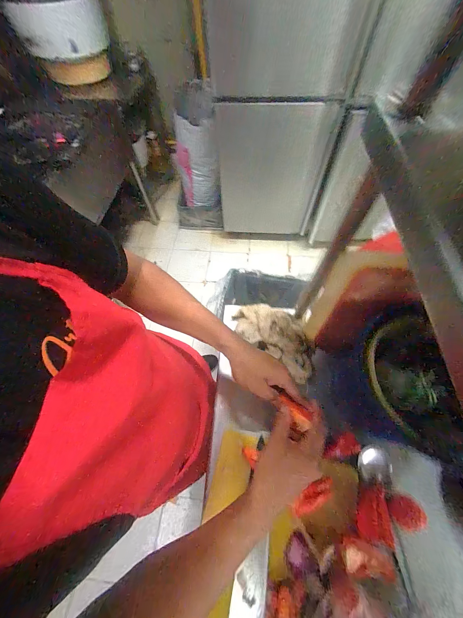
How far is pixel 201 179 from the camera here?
1.393 m

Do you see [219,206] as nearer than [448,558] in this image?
No

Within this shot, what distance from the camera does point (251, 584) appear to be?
1.067 ft

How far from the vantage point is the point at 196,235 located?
1.635 m

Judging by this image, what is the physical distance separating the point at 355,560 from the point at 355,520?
0.045m

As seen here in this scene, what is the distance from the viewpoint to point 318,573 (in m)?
0.317

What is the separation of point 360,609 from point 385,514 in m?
0.117

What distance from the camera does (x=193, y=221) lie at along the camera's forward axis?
5.376 ft

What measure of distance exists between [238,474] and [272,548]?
0.342 ft

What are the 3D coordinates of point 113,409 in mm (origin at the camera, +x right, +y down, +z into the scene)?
(-104, 89, 195)

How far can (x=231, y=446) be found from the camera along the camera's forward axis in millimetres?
409

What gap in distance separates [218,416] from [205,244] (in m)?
1.378

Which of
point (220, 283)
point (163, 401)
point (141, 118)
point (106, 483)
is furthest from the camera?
point (141, 118)

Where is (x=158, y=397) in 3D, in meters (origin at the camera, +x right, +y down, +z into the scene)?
(-0.088, 0.106, 0.265)

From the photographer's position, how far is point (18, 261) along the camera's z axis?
15.7cm

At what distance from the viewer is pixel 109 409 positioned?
0.628 feet

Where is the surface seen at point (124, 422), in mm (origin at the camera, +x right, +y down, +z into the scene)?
(-100, 106, 207)

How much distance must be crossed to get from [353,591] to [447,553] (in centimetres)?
15.5

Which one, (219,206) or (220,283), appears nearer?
(220,283)

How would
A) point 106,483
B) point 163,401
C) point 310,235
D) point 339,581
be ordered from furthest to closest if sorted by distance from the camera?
point 310,235
point 339,581
point 163,401
point 106,483

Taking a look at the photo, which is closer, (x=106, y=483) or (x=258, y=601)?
(x=106, y=483)

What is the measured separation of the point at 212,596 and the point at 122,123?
1.650 meters

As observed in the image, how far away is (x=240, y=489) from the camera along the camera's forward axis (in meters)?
0.371
